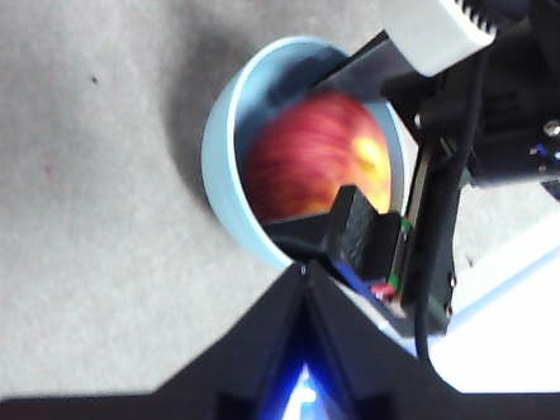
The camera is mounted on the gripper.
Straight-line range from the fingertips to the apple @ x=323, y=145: 14.5 cm.
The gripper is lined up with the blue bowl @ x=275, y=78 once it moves 1.5 cm left and 1.2 cm up.
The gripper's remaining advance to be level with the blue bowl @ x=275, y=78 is 17.6 cm.
